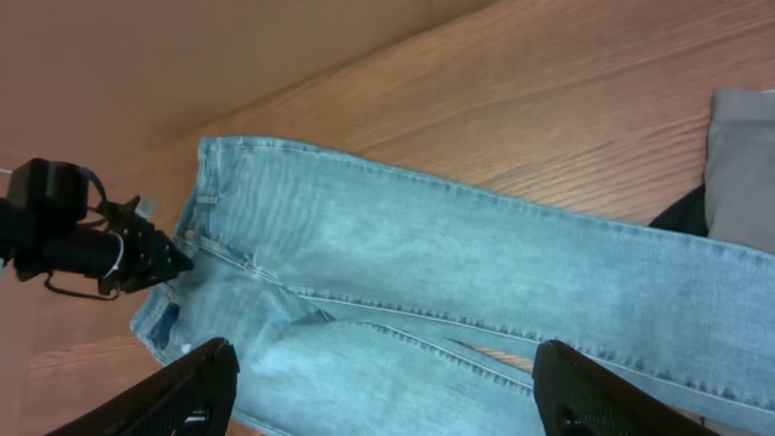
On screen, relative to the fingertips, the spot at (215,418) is lower.
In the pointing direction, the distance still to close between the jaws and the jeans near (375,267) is 388 mm.
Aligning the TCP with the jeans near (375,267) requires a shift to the left.
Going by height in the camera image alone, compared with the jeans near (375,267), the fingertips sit lower.
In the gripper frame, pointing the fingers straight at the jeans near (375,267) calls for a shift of 14 mm to the left and 214 mm down.
